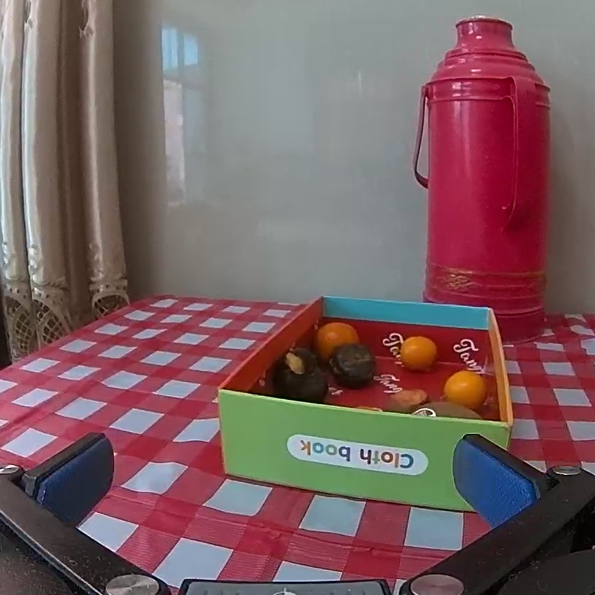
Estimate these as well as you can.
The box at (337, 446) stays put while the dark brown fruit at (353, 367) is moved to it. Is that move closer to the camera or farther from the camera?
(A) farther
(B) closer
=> B
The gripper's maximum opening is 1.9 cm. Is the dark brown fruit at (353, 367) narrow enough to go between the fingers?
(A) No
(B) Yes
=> A
